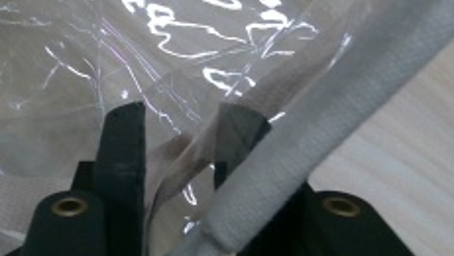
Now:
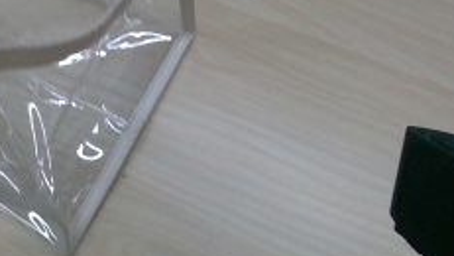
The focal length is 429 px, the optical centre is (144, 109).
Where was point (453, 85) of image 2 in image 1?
out of view
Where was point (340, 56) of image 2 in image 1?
out of view
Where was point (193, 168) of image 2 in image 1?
out of view
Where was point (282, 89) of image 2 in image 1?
out of view
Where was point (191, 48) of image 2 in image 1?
out of view
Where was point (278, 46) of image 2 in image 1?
out of view
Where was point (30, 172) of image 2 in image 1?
out of view
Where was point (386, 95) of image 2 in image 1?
out of view
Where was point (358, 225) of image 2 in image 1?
out of view
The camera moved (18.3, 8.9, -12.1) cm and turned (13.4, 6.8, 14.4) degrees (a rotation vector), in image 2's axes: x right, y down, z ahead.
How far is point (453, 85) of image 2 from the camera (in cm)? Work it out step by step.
Match in image 1: out of view, so can't triangulate
Depth by eye ≈ 33.5 cm
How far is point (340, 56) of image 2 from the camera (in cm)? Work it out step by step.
Match in image 1: out of view, so can't triangulate
Depth by eye ≈ 34.8 cm
